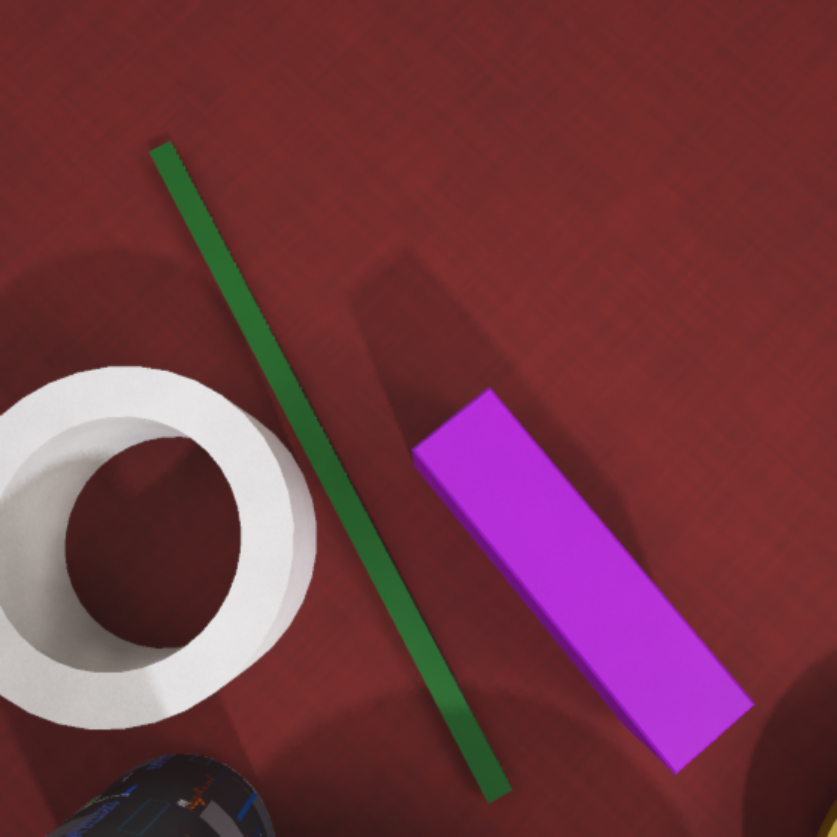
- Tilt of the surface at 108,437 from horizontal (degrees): 90 degrees
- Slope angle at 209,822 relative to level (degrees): 90 degrees
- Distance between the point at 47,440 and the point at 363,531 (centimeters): 10.6cm
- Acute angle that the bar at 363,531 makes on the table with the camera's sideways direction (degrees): 62 degrees
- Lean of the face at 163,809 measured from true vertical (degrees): 0 degrees
